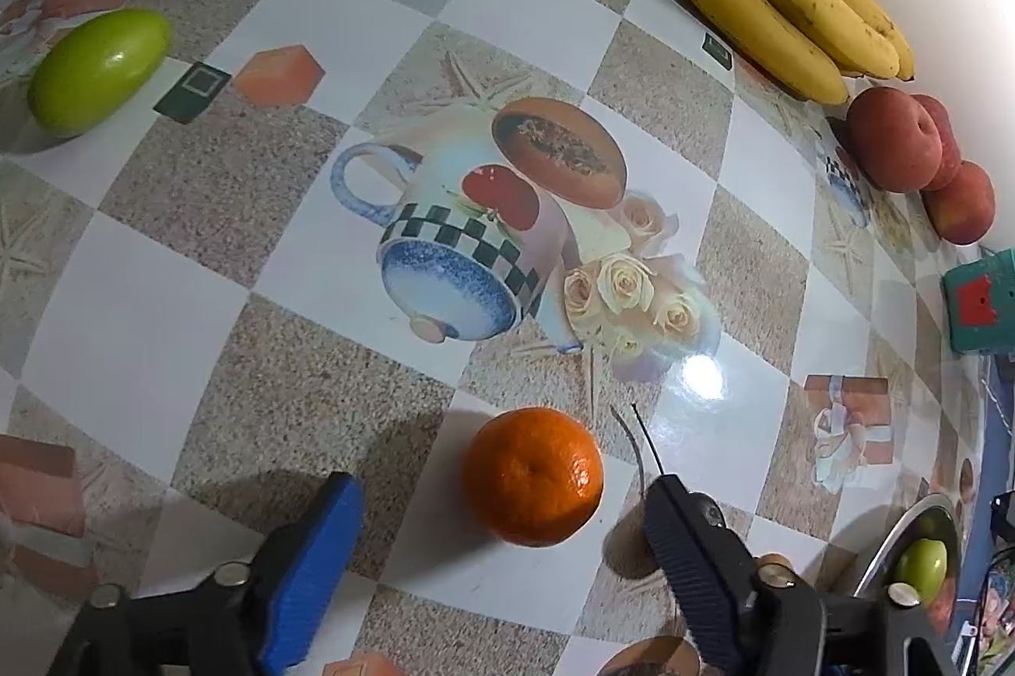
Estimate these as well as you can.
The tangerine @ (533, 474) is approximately 4 cm in width.
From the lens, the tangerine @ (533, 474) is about 11 cm away.
